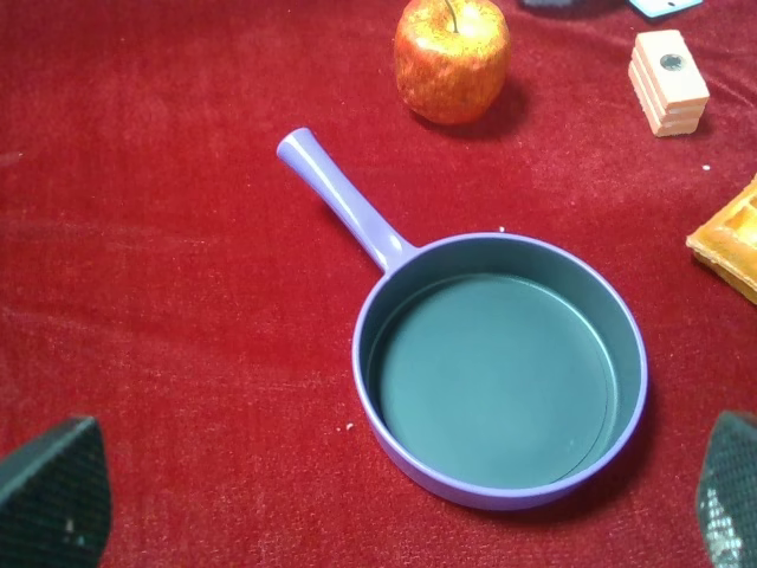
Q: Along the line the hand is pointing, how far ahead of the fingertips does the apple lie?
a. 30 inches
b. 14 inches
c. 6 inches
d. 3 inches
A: b
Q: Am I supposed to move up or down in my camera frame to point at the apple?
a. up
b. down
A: a
